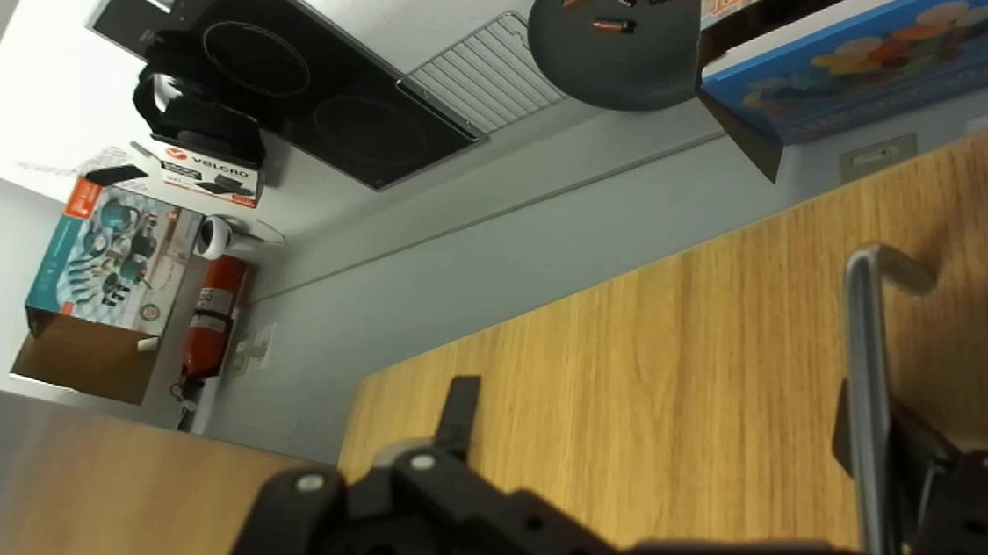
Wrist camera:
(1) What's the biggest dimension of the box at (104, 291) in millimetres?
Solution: 457
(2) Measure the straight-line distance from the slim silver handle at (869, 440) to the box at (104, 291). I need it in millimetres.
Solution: 1623
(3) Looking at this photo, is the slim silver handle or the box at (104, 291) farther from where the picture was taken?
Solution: box
